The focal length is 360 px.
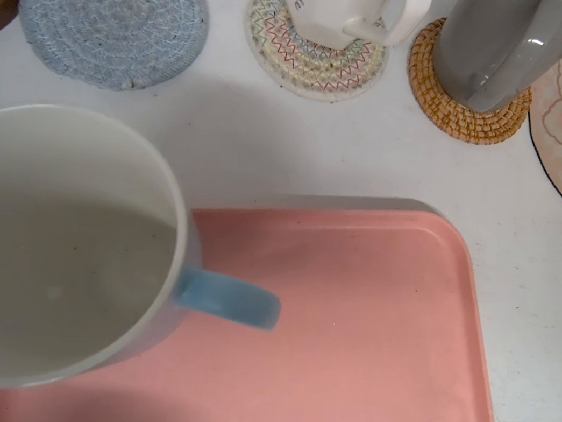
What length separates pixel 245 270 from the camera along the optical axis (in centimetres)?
22.6

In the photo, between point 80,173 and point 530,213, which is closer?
point 80,173

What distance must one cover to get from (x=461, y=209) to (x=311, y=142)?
0.390 ft

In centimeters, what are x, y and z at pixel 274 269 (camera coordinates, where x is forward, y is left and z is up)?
(22.7, 0.3, -3.4)

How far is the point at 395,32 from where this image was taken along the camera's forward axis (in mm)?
191

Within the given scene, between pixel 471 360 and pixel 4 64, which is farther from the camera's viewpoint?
pixel 4 64

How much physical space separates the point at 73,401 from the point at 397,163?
0.772 feet

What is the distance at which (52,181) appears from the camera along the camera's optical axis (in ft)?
0.55

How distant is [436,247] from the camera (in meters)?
0.24

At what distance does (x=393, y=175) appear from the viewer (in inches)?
10.04

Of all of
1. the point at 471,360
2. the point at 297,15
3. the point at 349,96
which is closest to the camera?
the point at 471,360

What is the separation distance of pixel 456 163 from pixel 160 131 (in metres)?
0.21

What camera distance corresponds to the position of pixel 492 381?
218 millimetres

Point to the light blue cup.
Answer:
[25,243]

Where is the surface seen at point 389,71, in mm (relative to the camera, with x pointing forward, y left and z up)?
(280, -86, 101)

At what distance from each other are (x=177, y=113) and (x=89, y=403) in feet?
0.54

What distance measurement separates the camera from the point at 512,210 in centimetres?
25.4

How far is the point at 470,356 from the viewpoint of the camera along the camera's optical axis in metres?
0.22
